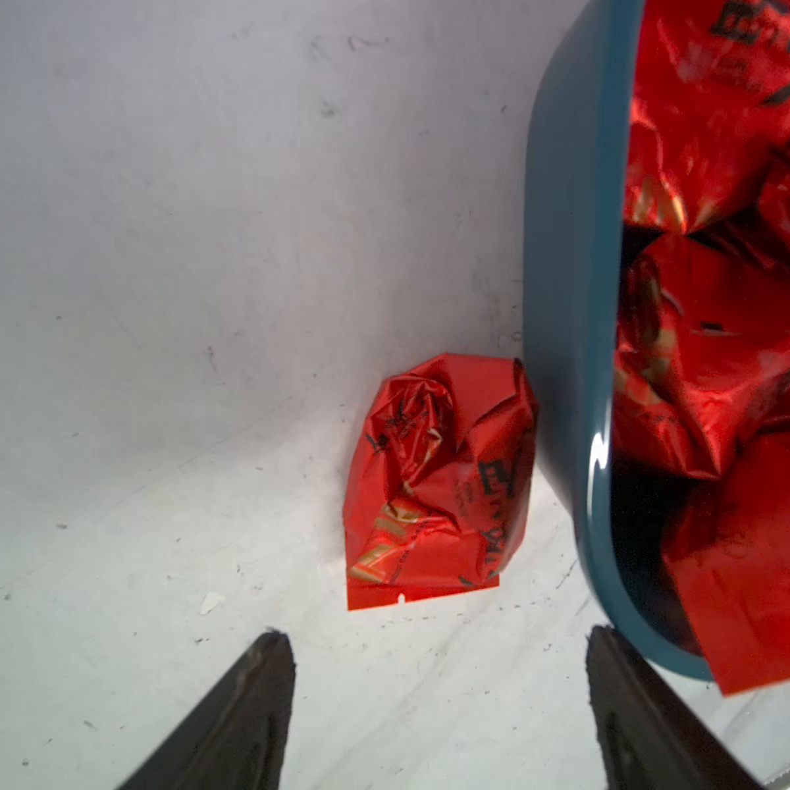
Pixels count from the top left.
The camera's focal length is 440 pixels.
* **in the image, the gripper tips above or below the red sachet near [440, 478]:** below
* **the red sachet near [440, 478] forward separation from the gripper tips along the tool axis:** 2.6 cm
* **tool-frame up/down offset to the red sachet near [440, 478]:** up: 2.1 cm
